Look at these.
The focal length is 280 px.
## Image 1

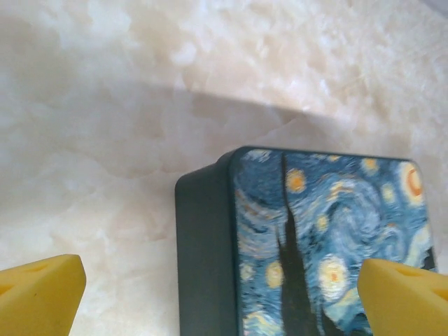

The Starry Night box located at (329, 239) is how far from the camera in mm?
Approximately 144 mm

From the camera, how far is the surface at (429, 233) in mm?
Approximately 197 mm

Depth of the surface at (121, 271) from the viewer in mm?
Approximately 160 mm

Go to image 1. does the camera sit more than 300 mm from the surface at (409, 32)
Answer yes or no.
Yes

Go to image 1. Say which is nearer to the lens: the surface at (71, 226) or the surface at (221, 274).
The surface at (221, 274)

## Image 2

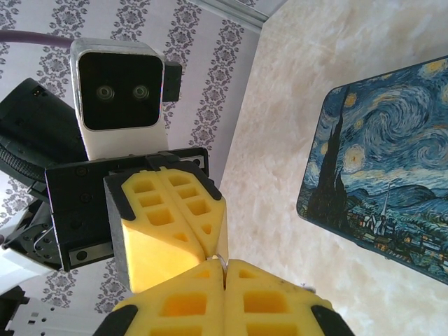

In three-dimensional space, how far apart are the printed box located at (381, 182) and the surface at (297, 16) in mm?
Approximately 498 mm

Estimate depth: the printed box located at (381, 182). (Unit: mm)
Approximately 187 mm

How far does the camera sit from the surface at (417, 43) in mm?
Approximately 277 mm

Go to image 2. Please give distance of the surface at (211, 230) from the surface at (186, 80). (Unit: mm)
Approximately 719 mm

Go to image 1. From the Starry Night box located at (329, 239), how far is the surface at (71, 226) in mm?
Approximately 140 mm

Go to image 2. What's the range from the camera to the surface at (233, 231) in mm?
Approximately 593 mm

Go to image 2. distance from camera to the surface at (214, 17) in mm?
Approximately 778 mm

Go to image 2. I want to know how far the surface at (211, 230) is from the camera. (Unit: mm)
Approximately 115 mm

